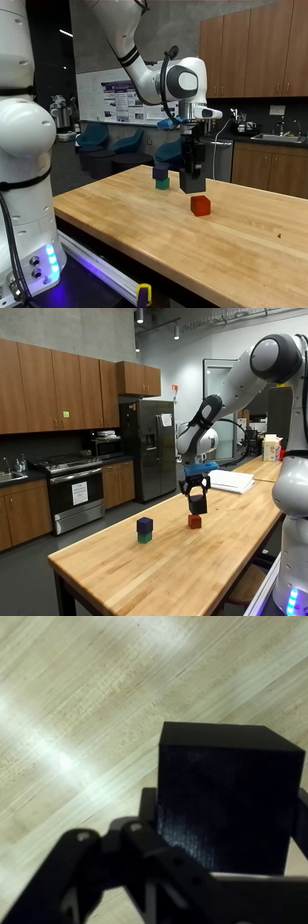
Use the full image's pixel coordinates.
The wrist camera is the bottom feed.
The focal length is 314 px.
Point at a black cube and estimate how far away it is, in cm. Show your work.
Pixel: (230, 787)
Opposite edges: (157, 793), (295, 802)
Size in pixels = sqrt((295 - 157)^2 + (802 - 793)^2) = 138 px
Real size: about 6.4 cm
Depth = focal length * real size / size in pixels = 314 * 6.4 / 138 = 14.6 cm
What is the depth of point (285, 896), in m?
0.088
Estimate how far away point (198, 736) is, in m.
0.161
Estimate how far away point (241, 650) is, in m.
0.269
